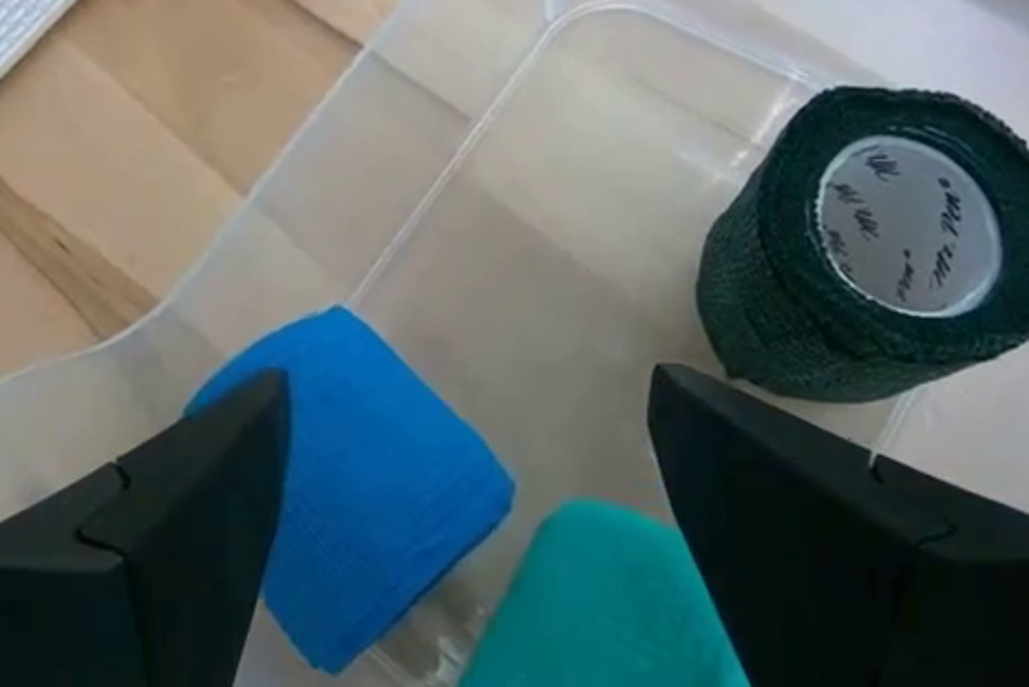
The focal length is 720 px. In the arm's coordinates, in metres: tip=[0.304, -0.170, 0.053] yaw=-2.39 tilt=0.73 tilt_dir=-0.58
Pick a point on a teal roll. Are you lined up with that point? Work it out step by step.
Teal roll: pixel (614, 599)
Spot straight below the gripper: (520, 455)
Offset right in the image ≈ 0.018 m
Offset up in the image ≈ -0.029 m
Image right, in the arm's axes = (cos(yaw), sin(yaw)) = (cos(-2.39), sin(-2.39)) = (-0.731, -0.683)
Image up, in the arm's axes = (-sin(yaw), cos(yaw)) = (0.683, -0.731)
Move = offset right * image right + offset up * image up = 0.018 * (-0.731, -0.683) + (-0.029) * (0.683, -0.731) = (-0.033, 0.009) m
New position = tip + move = (0.304, -0.170) + (-0.033, 0.009) = (0.271, -0.161) m
Length of the move = sqrt((-0.033)^2 + 0.009^2) = 0.034 m
Lined up (within 0.02 m)? 0.034 >= 0.02, so no
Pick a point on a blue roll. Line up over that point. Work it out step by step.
Blue roll: pixel (358, 478)
Spot straight below the gripper: (520, 455)
Offset right in the image ≈ -0.029 m
Offset up in the image ≈ -0.008 m
Image right, in the arm's axes = (cos(yaw), sin(yaw)) = (cos(-2.39), sin(-2.39)) = (-0.731, -0.683)
Image up, in the arm's axes = (-sin(yaw), cos(yaw)) = (0.683, -0.731)
Move = offset right * image right + offset up * image up = -0.029 * (-0.731, -0.683) + (-0.008) * (0.683, -0.731) = (0.016, 0.026) m
New position = tip + move = (0.304, -0.170) + (0.016, 0.026) = (0.320, -0.144) m
Length of the move = sqrt(0.016^2 + 0.026^2) = 0.031 m
Lined up to begin with (within 0.02 m)? 0.031 >= 0.02, so no
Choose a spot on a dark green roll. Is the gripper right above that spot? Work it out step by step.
Dark green roll: pixel (886, 244)
Spot straight below the gripper: (520, 455)
Offset right in the image ≈ 0.069 m
Offset up in the image ≈ 0.030 m
Image right, in the arm's axes = (cos(yaw), sin(yaw)) = (cos(-2.39), sin(-2.39)) = (-0.731, -0.683)
Image up, in the arm's axes = (-sin(yaw), cos(yaw)) = (0.683, -0.731)
Move = offset right * image right + offset up * image up = 0.069 * (-0.731, -0.683) + 0.030 * (0.683, -0.731) = (-0.030, -0.069) m
New position = tip + move = (0.304, -0.170) + (-0.030, -0.069) = (0.274, -0.239) m
Length of the move = sqrt((-0.030)^2 + (-0.069)^2) = 0.075 m
Lined up (within 0.02 m)? 0.075 >= 0.02, so no
